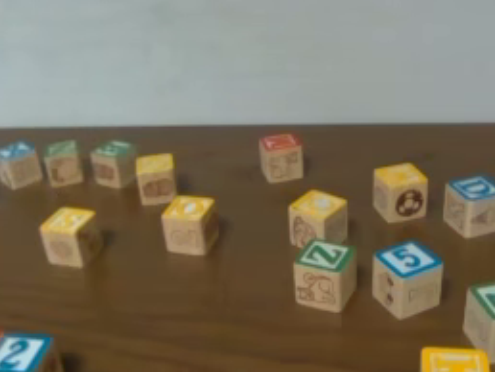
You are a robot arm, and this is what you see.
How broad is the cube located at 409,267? Around 1.5 in, I'd say.
